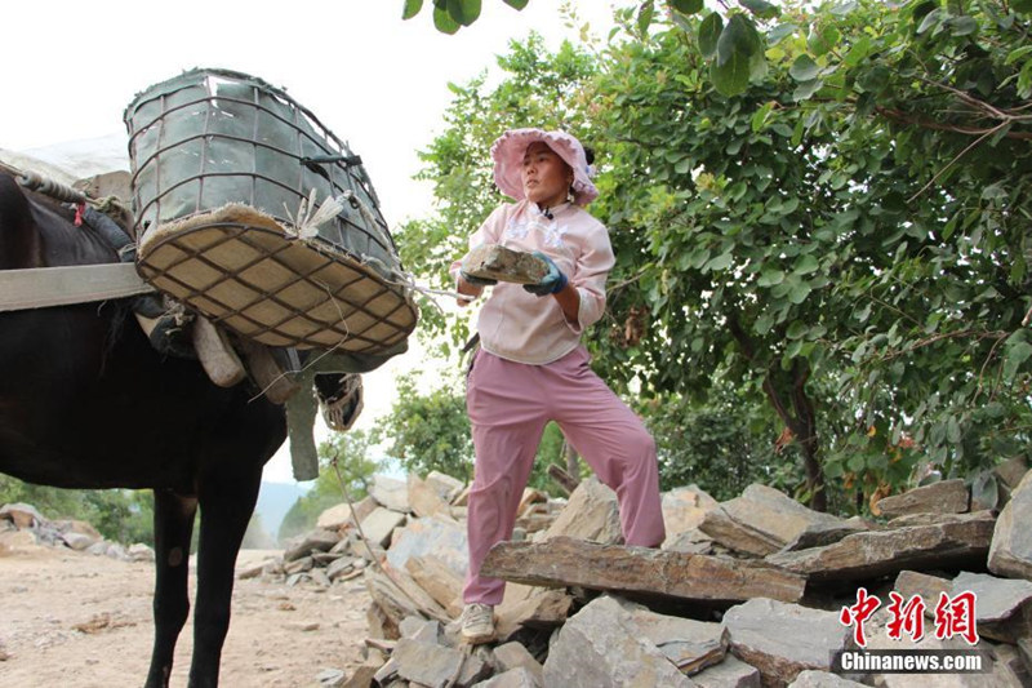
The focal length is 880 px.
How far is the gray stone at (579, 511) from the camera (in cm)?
373.2
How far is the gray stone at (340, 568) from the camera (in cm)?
799.2
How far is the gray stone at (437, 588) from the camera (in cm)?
446.1
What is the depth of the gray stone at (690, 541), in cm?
378.8
